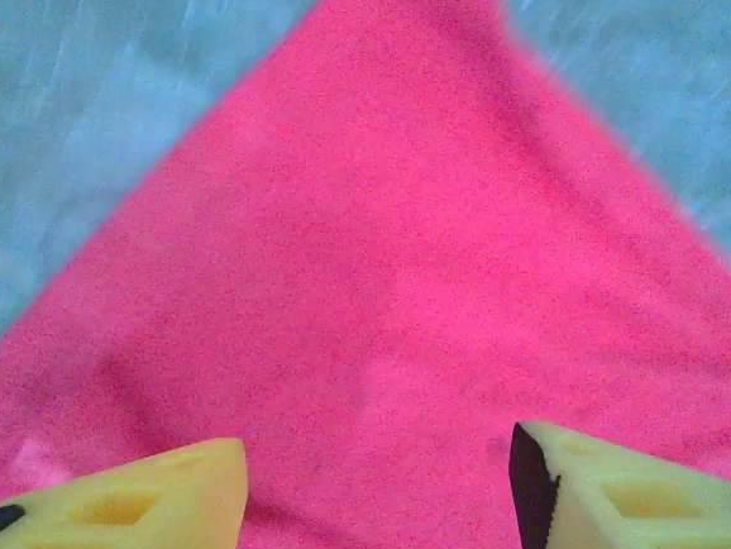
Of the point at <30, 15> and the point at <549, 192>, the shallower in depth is the point at <30, 15>.
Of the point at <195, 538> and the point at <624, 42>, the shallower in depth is the point at <195, 538>.
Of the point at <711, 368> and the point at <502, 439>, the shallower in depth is the point at <502, 439>.
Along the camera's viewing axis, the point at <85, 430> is 18.7 centimetres out.
